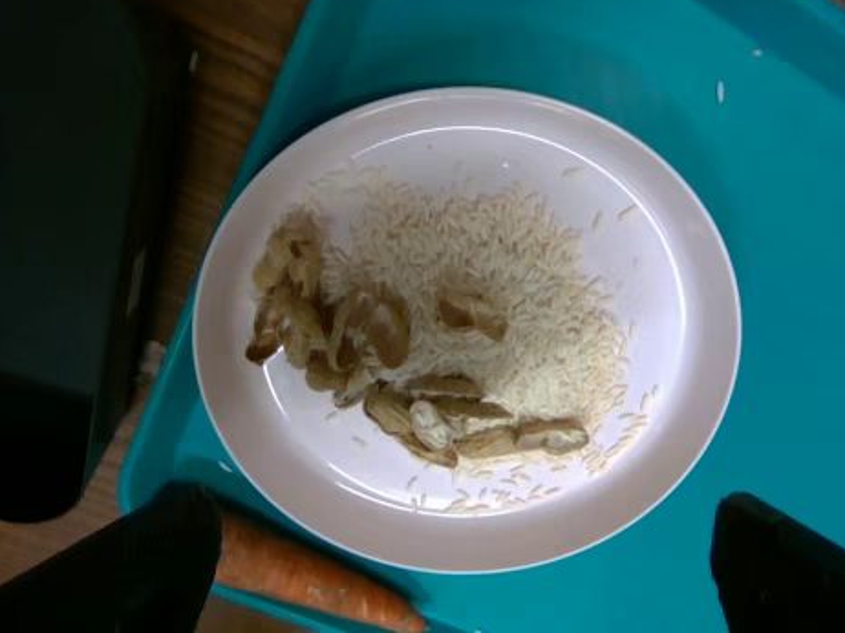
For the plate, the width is 0.18 m.
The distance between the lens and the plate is 0.19 m.
